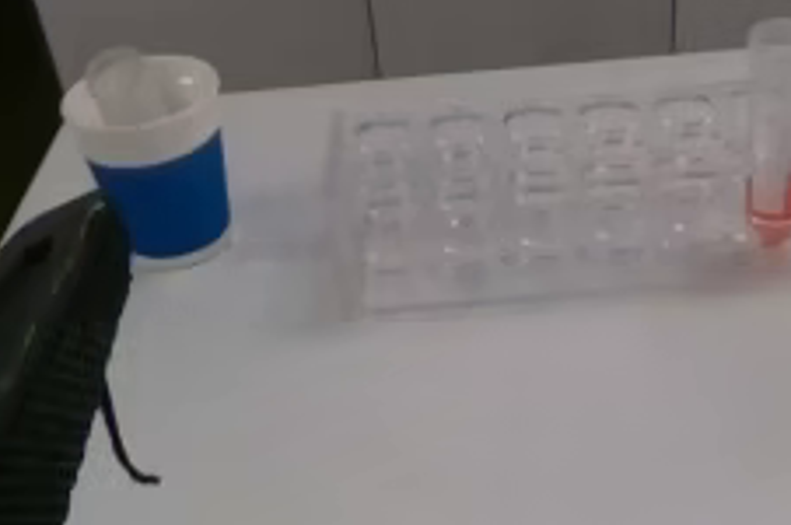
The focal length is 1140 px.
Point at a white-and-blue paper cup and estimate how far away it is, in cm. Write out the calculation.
Location: (159, 159)
Opposite edges: (103, 185), (221, 141)
Span in the image = √((221 - 103)² + (185 - 141)²) = 126 px
Physical span ≈ 6.2 cm
Distance from the camera = focal length × physical span / span in the image = 1140 × 6.2 / 126 = 56.1 cm
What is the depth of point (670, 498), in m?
0.444
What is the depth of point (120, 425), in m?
0.504
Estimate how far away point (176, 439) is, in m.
0.495
